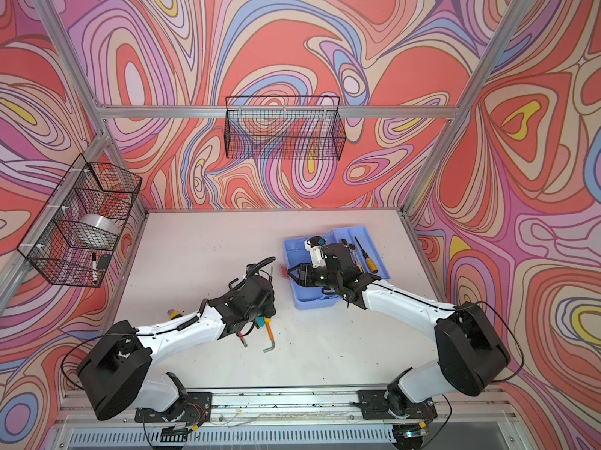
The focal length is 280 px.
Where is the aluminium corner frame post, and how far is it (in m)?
(515, 14), 0.721 m
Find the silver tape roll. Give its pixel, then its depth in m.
(98, 220), 0.755 m
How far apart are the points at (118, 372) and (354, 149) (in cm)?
101.1
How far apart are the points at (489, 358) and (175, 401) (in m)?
0.630
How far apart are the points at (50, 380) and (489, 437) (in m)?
1.153
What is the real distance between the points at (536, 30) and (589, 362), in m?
0.786
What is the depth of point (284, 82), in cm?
88.4
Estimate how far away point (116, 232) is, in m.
0.738
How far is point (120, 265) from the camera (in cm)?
108.5
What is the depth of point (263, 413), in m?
0.741
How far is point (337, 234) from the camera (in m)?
0.997
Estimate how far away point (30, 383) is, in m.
0.654
